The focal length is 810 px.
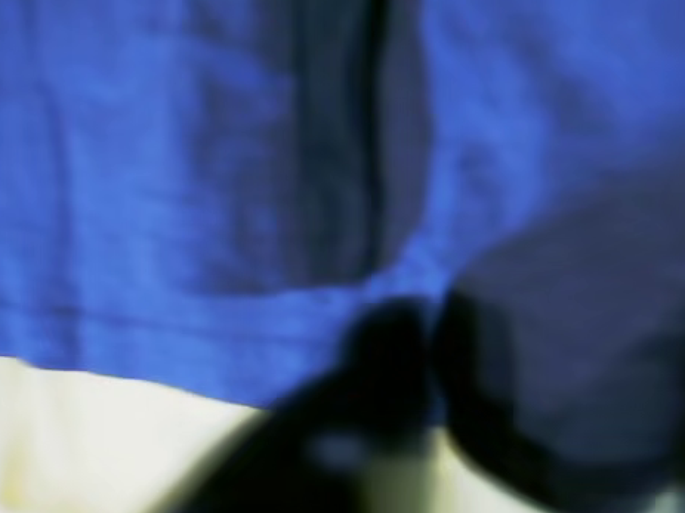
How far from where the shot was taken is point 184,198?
0.166 metres

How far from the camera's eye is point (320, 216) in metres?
0.143

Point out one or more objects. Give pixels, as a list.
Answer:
- T-shirt [562,422]

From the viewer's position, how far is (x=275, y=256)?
0.497ft

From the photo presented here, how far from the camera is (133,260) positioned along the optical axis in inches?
8.21

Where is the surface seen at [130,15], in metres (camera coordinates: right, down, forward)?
(-0.039, -0.047, 0.187)

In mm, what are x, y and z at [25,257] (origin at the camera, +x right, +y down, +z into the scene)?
(-77, 2, 238)

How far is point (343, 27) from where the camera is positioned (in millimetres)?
135

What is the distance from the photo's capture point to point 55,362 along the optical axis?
0.244 metres

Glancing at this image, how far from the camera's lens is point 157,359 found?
8.29 inches

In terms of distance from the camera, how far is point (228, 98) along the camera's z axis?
149 millimetres
